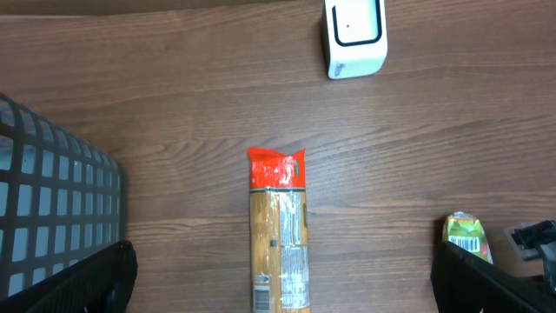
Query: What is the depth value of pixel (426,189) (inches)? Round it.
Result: Roughly 18 in.
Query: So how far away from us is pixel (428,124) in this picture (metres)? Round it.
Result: 0.47 m, roughly.
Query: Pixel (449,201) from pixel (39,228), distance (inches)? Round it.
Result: Roughly 21 in.
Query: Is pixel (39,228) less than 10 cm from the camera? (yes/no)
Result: No
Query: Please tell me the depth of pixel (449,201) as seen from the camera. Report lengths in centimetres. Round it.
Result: Pixel (449,201) sits about 45 cm away.
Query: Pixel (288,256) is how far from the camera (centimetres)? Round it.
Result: About 40 cm from the camera.
